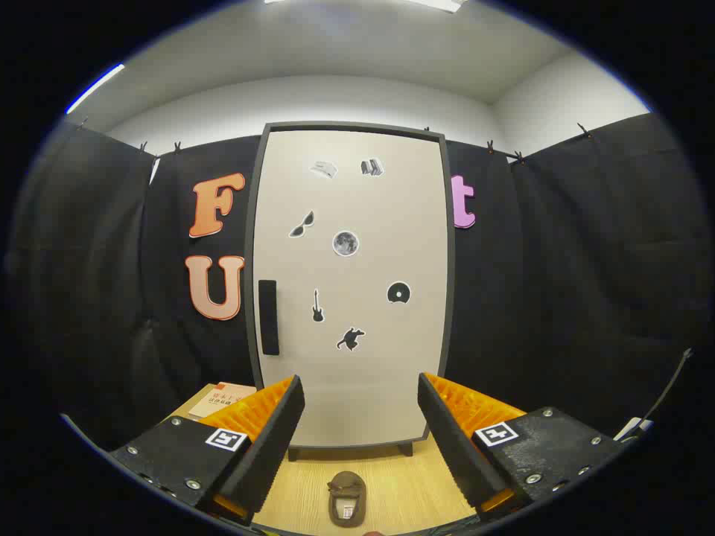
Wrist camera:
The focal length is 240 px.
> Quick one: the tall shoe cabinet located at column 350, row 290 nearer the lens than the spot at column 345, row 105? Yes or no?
yes
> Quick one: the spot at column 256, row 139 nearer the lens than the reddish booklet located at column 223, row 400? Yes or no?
no
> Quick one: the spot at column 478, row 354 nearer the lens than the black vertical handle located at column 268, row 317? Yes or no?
no
